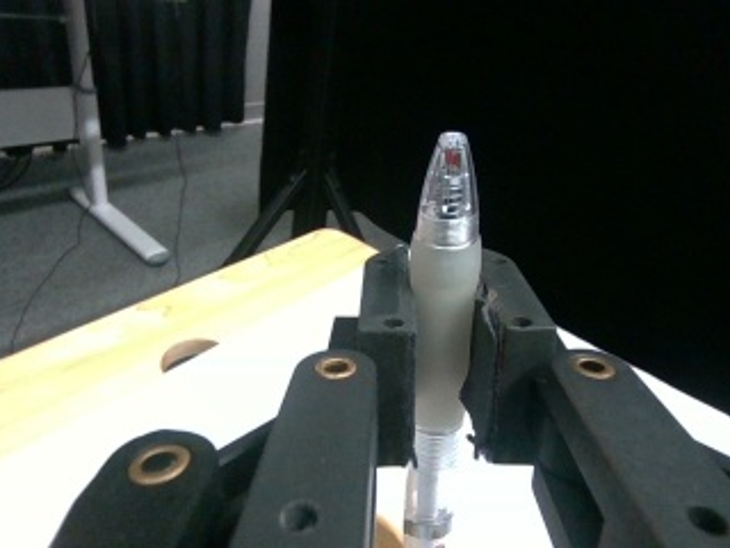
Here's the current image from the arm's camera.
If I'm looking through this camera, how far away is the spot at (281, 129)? 4.6 feet
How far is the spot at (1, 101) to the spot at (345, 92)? 3.0 feet
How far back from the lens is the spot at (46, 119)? 4.8 feet
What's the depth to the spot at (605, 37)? 2.9 feet
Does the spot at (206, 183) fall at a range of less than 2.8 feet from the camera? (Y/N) N
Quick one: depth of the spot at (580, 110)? 3.1 feet
